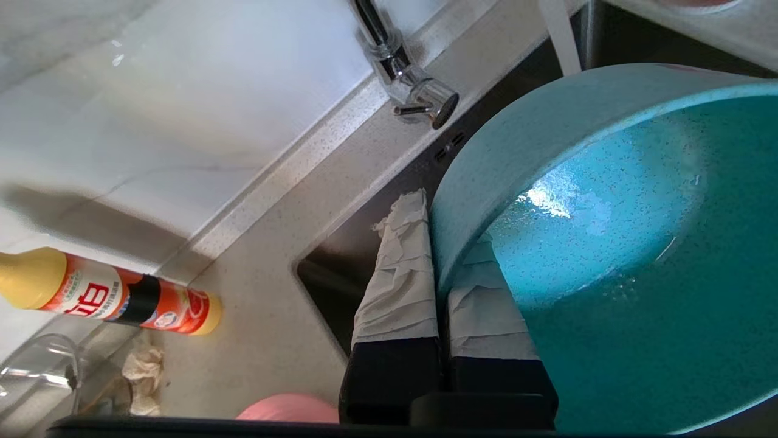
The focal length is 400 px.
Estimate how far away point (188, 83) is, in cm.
38.1
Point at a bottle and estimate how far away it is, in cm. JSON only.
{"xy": [52, 281], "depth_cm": 33.0}
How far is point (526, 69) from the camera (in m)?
0.49
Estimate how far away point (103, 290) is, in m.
0.36
